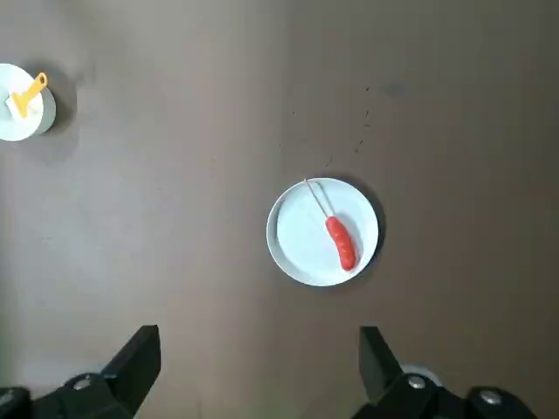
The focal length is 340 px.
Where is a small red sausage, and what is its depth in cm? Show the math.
Pixel: (341, 241)
Edges: (332, 216), (353, 268)
Size in the image = sqrt((353 - 332)^2 + (268 - 216)^2) = 56 px
Actual size: about 9.4 cm
Distance from the camera = focal length * actual size / size in the image = 340 * 9.4 / 56 = 57.1 cm
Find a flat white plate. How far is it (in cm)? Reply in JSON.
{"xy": [297, 249], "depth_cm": 57.9}
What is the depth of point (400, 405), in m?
0.085
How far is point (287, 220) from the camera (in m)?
0.572
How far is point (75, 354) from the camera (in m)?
0.654
